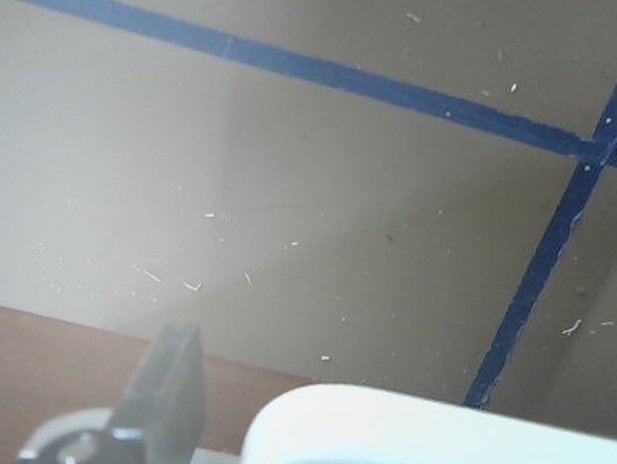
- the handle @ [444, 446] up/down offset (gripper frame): 43 mm down
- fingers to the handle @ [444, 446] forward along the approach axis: 20 mm
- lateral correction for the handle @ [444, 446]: 9 mm right
